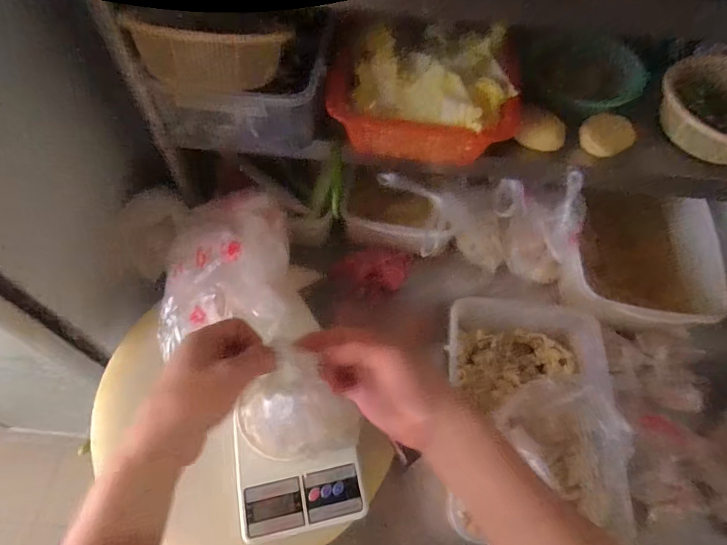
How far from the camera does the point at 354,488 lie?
55.8 cm

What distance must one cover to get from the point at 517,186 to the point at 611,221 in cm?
22.3

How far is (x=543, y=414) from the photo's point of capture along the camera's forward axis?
0.64 meters

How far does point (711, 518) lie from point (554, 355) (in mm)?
293

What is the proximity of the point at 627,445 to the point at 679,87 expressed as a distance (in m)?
0.58

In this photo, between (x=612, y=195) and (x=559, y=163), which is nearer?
(x=559, y=163)

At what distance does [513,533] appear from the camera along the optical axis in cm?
33.6

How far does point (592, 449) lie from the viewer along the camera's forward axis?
552 mm

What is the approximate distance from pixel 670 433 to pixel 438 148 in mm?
512

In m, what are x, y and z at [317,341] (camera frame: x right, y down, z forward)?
(-0.037, 0.056, 0.362)

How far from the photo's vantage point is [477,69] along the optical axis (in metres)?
0.55

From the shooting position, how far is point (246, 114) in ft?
1.81

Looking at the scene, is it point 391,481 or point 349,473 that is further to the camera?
point 391,481

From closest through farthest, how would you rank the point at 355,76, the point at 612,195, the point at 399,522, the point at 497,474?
the point at 497,474, the point at 355,76, the point at 399,522, the point at 612,195

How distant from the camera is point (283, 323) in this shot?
652 millimetres

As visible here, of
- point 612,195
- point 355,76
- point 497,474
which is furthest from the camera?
point 612,195

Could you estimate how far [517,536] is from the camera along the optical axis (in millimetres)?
334

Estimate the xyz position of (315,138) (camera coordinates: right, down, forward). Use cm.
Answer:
(-6.4, -17.9, 59.6)

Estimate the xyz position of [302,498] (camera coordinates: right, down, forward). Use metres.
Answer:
(-0.075, 0.278, 0.550)

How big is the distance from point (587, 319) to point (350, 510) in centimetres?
42.6

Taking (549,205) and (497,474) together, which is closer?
(497,474)

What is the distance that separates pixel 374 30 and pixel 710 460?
72.6 centimetres

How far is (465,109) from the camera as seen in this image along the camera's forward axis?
509 millimetres
